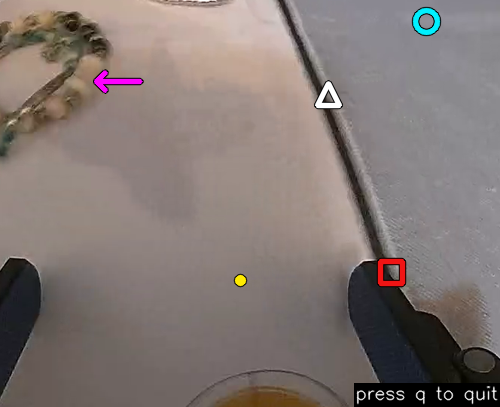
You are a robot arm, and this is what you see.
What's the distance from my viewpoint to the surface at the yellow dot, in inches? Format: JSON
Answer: {"value_in": 5.0}
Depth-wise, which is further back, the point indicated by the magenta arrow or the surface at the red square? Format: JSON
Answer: {"value": "point indicated by the magenta arrow"}
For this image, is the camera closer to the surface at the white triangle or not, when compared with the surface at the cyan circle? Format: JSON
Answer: {"value": true}
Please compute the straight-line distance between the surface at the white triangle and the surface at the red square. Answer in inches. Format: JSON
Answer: {"value_in": 2.7}
